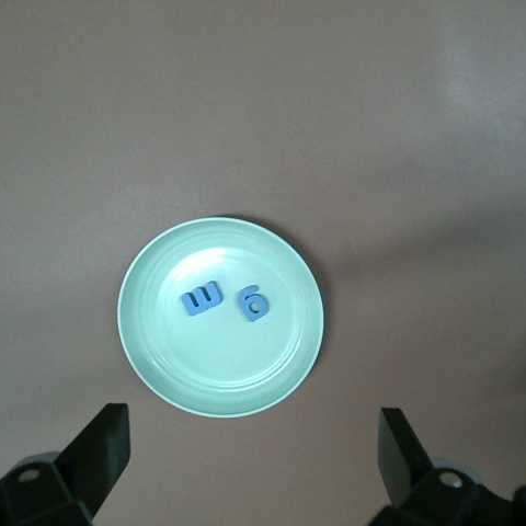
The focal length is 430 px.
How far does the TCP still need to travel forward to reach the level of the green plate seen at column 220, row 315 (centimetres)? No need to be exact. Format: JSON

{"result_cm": 26}

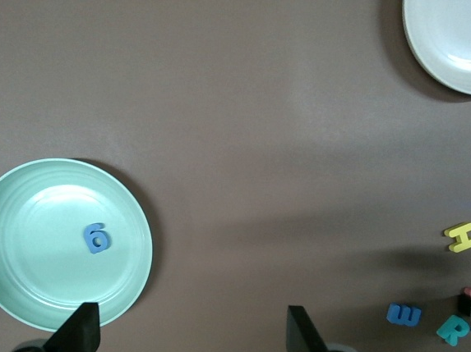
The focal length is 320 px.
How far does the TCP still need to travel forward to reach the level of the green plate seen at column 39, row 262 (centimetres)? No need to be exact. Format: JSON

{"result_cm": 20}

